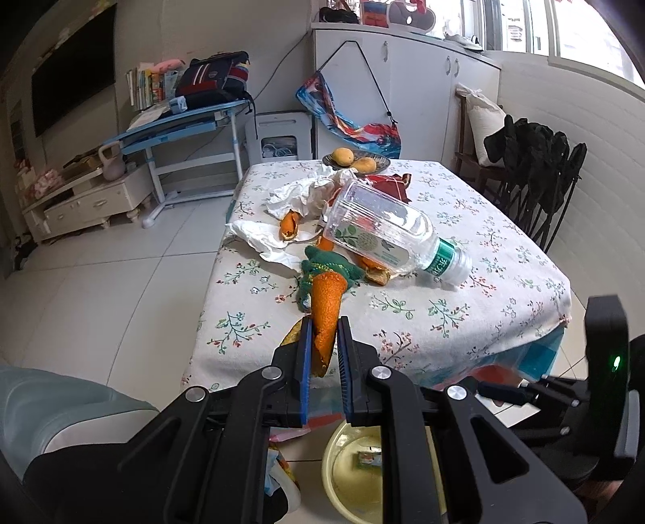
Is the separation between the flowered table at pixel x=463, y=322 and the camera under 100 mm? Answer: no
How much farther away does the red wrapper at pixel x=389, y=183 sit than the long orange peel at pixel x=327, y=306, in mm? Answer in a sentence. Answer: That's about 189 mm.
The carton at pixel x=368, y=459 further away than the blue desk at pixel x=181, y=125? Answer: no
